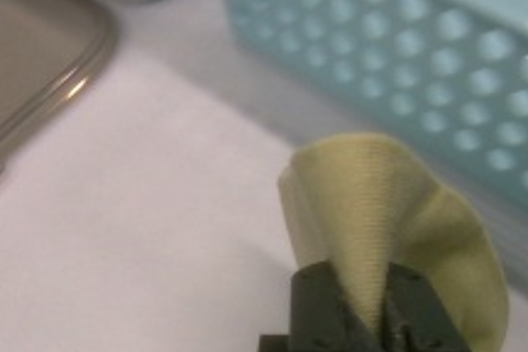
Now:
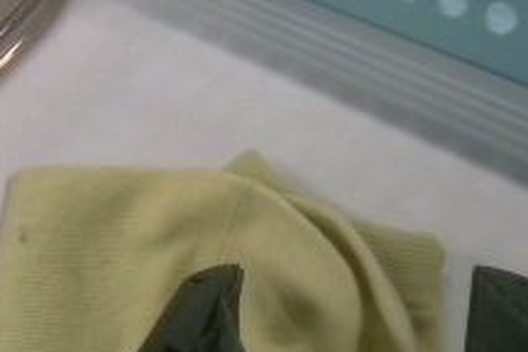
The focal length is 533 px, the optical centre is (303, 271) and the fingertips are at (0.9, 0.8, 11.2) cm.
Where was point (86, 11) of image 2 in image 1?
[131, 62]
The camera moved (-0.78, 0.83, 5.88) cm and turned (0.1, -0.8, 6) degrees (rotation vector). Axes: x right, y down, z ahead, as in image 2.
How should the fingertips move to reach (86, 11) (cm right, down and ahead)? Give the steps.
In image 1: (131, 62)
Lens distortion: small
With the camera's turn undone = (131, 62) rotated by (-0.1, 0.8, -6) degrees = (119, 83)
Shift in y = 83 − 11 = 72 px
Pixels from centre = 83 − 271 = -188 px
Depth = (focal length × move down − pixels from centre × move ahead) ÷ shift = (533 × 0.83 − (-188) × 5.88) ÷ 72 = (442.39 − (-1105.44)) ÷ 72 = 1547.83 ÷ 72 = 21.5 cm
Right of the camera = (x − centre x) × depth ÷ focal length = (86 − 303) × 21.5 ÷ 533 = -8.8 cm
Down from the camera = (y − centre y) × depth ÷ focal length = (11 − 271) × 21.5 ÷ 533 = -10.5 cm
From the fingertips = (right, down, depth) − fingertips = (-8.8, -10.5, 21.5) − (0.9, 0.8, 11.2) = (-9.7, -11.3, 10.3) cm
Between the fingers? no
